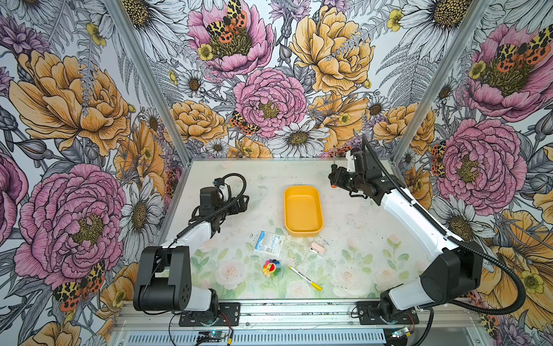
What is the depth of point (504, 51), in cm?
66.5
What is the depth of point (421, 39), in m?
0.825
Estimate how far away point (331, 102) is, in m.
1.016
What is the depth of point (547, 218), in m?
0.561
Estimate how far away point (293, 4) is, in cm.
74.6
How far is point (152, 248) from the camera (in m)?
0.465
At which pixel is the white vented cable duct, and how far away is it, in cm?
(376, 338), 71.7 cm
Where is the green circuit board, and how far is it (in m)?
(215, 334), 0.718 m
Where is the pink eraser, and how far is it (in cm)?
(318, 249), 87.8 cm
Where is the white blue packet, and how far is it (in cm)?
(269, 243), 91.4 cm
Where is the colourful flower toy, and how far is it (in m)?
(271, 268), 0.842 m
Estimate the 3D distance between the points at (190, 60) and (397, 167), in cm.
117.6
